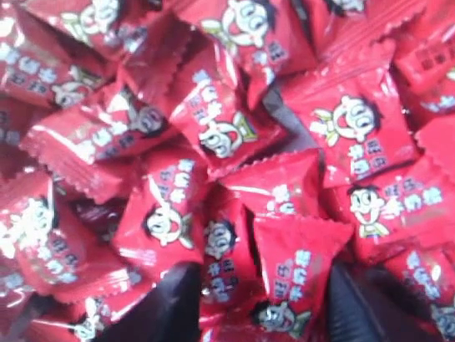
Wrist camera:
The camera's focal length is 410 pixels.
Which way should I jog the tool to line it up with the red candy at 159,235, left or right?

From what I can see, left.

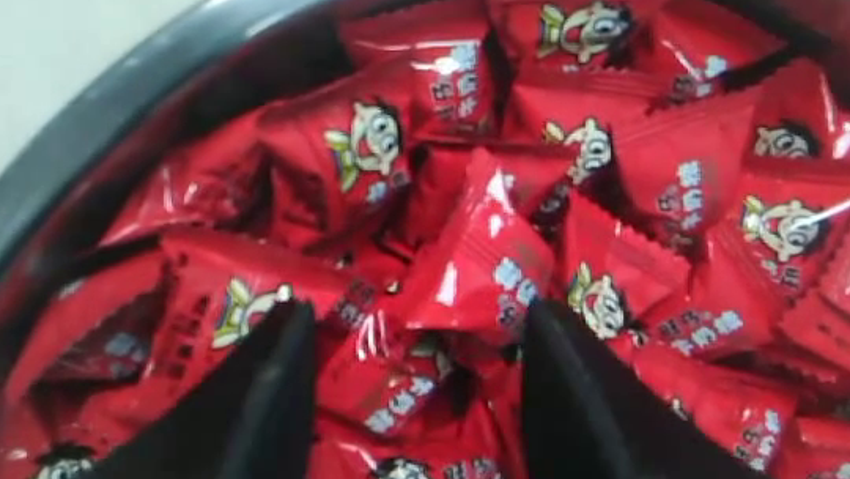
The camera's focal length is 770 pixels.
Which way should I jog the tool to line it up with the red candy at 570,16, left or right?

From what I can see, right.

